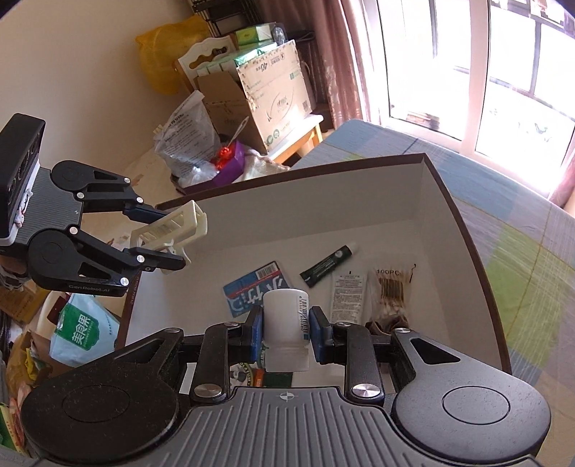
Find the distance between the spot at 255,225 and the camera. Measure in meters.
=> The distance between the lens and the spot at 255,225 is 0.366 m.
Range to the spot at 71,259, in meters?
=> Looking through the camera, the spot at 71,259 is about 0.146 m away.
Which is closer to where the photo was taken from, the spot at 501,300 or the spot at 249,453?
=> Between the spot at 501,300 and the spot at 249,453, the one more in the foreground is the spot at 249,453.
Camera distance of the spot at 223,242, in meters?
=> In this image, the depth of the spot at 223,242 is roughly 0.393 m.
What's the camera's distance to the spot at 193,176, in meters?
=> The estimated depth of the spot at 193,176 from the camera is 0.960 m.
